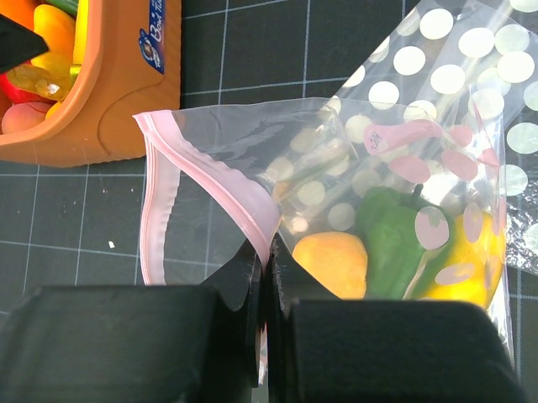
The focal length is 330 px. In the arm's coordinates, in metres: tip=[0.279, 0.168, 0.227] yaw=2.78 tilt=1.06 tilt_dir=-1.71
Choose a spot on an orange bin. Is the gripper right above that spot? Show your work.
Orange bin: at (92, 129)
Where the gripper would land: (319, 244)
Error right in the image ≈ -0.203 m
Error up in the image ≈ 0.105 m
Image right, in the arm's axes = (cos(yaw), sin(yaw)) = (cos(2.78), sin(2.78)) = (-0.935, 0.354)
Image up, in the arm's axes = (-sin(yaw), cos(yaw)) = (-0.354, -0.935)
Move = error right × image right + error up × image up = -0.203 × (-0.935, 0.354) + 0.105 × (-0.354, -0.935) = (0.153, -0.170) m
Target = tip + move = (0.279, 0.168) + (0.153, -0.170) = (0.432, -0.002) m
Distance to move = √(0.153² + (-0.170)²) = 0.229 m
Lined up (within 0.02 m)? 0.229 ≥ 0.02, so no
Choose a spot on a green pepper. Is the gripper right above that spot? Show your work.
Green pepper: at (398, 255)
Where the gripper would land: (319, 244)
Error right in the image ≈ 0.057 m
Error up in the image ≈ -0.009 m
Image right, in the arm's axes = (cos(yaw), sin(yaw)) = (cos(2.78), sin(2.78)) = (-0.935, 0.354)
Image up, in the arm's axes = (-sin(yaw), cos(yaw)) = (-0.354, -0.935)
Move = error right × image right + error up × image up = 0.057 × (-0.935, 0.354) + (-0.009) × (-0.354, -0.935) = (-0.050, 0.029) m
Target = tip + move = (0.279, 0.168) + (-0.050, 0.029) = (0.229, 0.197) m
Distance to move = √((-0.050)² + 0.029²) = 0.058 m
Lined up (within 0.02 m)? 0.058 ≥ 0.02, so no
